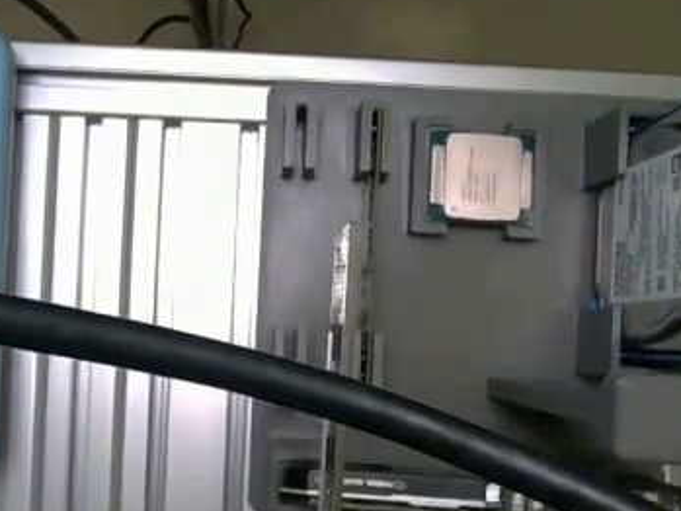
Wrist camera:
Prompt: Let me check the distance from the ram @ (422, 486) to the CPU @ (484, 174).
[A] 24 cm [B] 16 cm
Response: [B] 16 cm

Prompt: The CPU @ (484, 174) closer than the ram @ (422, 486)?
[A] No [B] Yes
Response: [A] No

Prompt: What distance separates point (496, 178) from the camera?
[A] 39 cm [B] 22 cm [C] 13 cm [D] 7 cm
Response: [A] 39 cm

